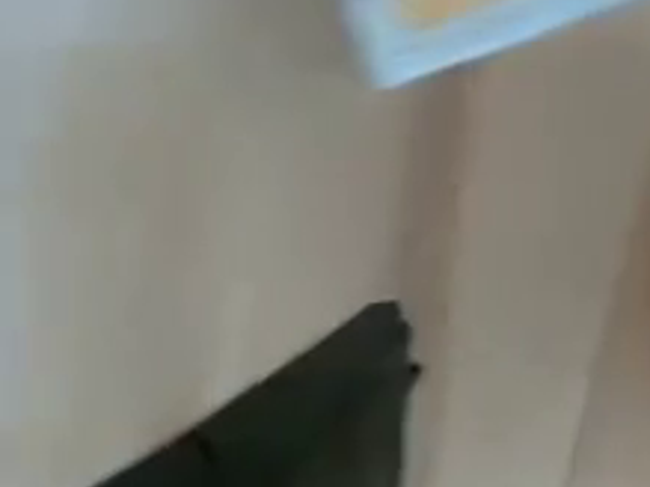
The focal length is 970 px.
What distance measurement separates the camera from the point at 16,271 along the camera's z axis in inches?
8.35

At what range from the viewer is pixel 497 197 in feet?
0.709

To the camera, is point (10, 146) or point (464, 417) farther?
point (464, 417)

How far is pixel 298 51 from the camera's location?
0.204 metres

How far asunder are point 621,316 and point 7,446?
0.451 ft

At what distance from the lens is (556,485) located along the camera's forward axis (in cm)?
23.7

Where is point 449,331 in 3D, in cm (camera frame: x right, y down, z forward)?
(2.9, 2.0, 22.4)

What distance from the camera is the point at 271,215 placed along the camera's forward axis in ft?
0.700

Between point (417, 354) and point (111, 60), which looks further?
point (417, 354)

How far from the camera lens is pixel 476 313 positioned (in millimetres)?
223

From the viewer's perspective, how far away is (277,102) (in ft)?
0.678

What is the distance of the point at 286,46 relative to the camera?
204 mm

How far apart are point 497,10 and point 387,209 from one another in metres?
0.052

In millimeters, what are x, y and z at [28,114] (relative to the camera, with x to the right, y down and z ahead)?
(-56, -26, 204)

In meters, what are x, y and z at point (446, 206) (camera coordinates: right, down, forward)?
(0.027, -0.008, 0.216)

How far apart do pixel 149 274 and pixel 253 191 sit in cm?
2.7

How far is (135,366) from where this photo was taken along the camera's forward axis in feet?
0.721

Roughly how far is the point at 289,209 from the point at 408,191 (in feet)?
0.084

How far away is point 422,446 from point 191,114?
0.304 ft

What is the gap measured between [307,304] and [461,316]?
1.38 inches

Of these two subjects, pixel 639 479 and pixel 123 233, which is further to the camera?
pixel 639 479
